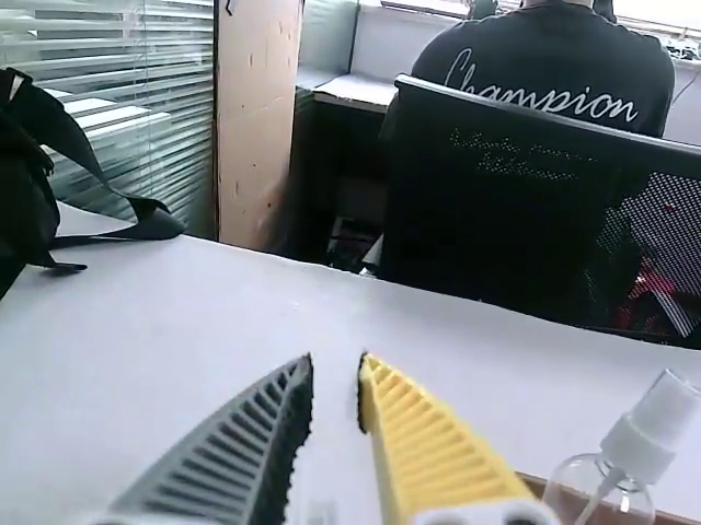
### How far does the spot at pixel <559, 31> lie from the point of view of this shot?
about 77.9 centimetres

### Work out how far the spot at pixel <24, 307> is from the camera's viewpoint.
about 38.9 centimetres

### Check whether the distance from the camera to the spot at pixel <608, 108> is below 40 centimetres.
no

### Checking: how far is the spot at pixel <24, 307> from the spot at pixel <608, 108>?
about 79.4 centimetres

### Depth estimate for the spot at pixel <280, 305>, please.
about 43.8 centimetres

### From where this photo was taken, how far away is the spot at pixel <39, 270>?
about 43.7 centimetres

